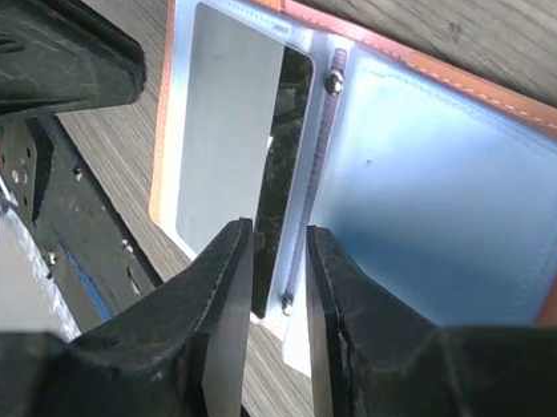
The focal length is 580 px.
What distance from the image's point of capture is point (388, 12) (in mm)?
130

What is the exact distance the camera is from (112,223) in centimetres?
28.2

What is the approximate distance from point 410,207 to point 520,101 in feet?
0.108

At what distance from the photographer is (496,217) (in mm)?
112

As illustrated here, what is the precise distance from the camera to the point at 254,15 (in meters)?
0.153

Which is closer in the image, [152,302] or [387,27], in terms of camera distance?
[152,302]

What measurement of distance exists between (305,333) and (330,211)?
0.045 m

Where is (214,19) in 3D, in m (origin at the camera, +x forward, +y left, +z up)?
(0.167, 0.019, 0.056)

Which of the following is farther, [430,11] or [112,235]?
[112,235]

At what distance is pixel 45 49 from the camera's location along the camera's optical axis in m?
0.164

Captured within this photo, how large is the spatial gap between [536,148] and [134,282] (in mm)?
218

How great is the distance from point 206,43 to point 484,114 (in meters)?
0.094

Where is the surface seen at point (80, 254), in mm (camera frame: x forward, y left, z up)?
(326, 111, -25)

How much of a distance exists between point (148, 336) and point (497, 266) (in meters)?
0.072

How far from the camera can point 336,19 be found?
5.43 inches

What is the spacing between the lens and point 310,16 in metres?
0.144

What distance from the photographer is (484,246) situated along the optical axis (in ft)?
0.380

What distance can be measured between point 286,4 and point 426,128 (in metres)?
0.056

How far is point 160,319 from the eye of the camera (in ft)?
0.279

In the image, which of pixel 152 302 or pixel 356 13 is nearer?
pixel 152 302

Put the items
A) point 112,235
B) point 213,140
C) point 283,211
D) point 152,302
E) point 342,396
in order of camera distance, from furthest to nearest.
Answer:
point 112,235 > point 213,140 > point 283,211 > point 152,302 > point 342,396

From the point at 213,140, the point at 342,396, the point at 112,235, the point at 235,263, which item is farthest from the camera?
the point at 112,235

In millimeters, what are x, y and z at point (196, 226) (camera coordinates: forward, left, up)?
(203, 29, -6)
